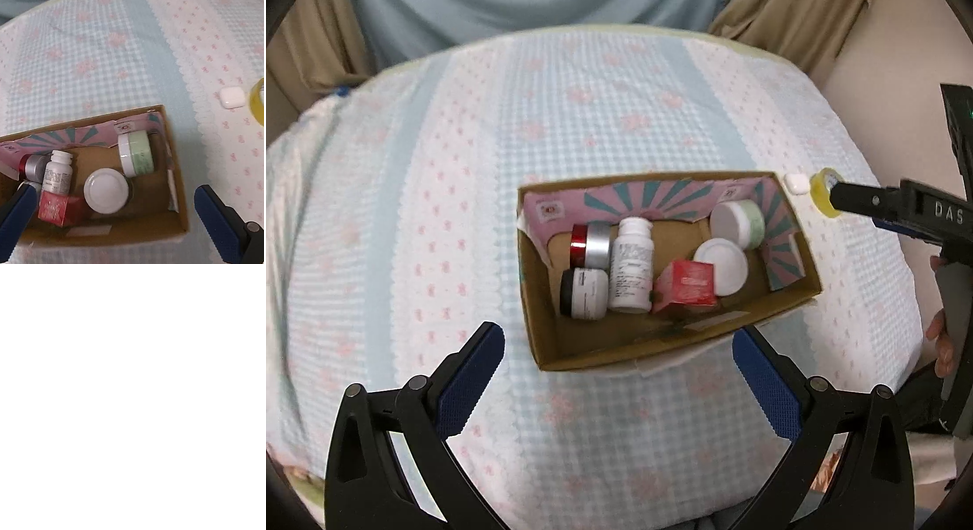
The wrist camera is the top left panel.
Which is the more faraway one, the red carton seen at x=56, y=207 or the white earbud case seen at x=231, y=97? the white earbud case
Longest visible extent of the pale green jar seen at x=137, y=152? 6.6 cm
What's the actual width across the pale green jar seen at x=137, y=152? 4.6 cm
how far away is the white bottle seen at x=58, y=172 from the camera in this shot 30.6 cm
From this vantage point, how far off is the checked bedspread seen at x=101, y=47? 40.5 cm
